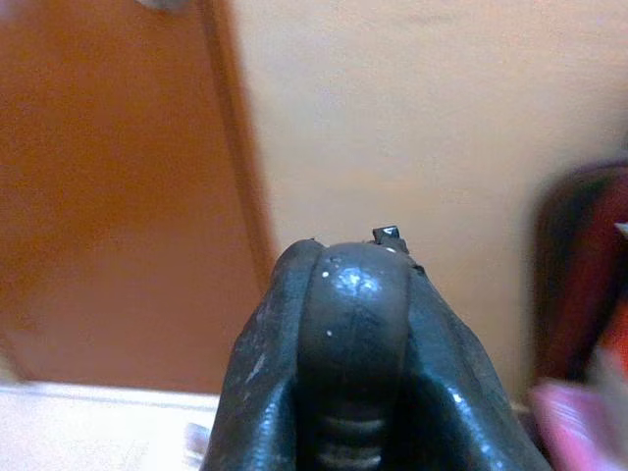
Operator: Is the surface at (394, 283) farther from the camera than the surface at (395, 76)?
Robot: No
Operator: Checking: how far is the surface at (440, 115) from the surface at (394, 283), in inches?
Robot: 21.3 inches
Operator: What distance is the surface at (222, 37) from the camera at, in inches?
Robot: 21.9 inches
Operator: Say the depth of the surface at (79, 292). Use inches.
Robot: 34.7 inches
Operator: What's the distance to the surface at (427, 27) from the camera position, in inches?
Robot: 19.8 inches
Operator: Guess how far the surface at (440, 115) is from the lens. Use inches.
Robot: 21.8 inches
